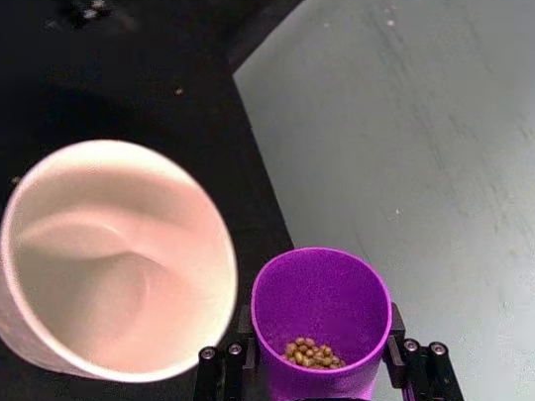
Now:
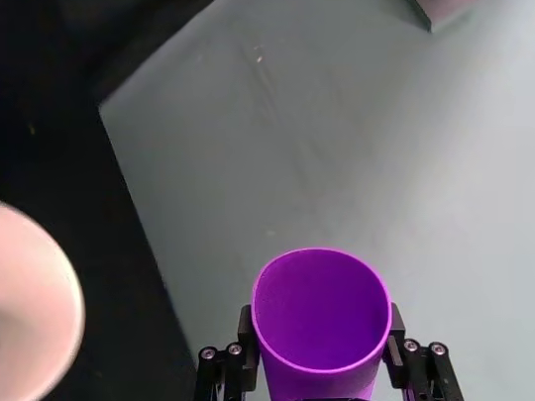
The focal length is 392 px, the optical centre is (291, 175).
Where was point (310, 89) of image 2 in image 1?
[449, 53]
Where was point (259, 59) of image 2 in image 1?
[390, 23]
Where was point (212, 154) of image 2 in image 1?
[336, 125]
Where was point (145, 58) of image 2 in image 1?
[273, 26]
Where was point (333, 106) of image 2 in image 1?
[477, 71]
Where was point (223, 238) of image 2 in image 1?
[345, 211]
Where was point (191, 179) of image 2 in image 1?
[314, 150]
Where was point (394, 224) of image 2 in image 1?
out of view
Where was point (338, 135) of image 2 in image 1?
[481, 103]
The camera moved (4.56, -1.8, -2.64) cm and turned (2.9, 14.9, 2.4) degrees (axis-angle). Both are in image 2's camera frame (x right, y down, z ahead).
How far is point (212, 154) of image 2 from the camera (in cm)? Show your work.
Match in image 1: (336, 125)
Lens distortion: small
Corrected for the turn = (336, 125) rotated by (-2.9, -14.9, -2.4) degrees = (232, 145)
Shift in x = 232 - 212 = 20 px
Pixels from centre = 232 - 291 = -59 px
Depth = (focal length * move right - pixels from centre * move ahead) / shift = (392 * 4.56 - (-59) * (-2.64)) / 20 = (1787.52 - 155.76) / 20 = 1631.76 / 20 = 81.6 cm
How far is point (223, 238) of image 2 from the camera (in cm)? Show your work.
Match in image 1: (345, 211)
Lens distortion: small
Corrected for the turn = (345, 211) rotated by (-2.9, -14.9, -2.4) degrees = (244, 231)
Shift in x = 244 - 223 = 21 px
Pixels from centre = 244 - 291 = -47 px
Depth = (focal length * move right - pixels from centre * move ahead) / shift = (392 * 4.56 - (-47) * (-2.64)) / 21 = (1787.52 - 124.08) / 21 = 1663.44 / 21 = 79.2 cm
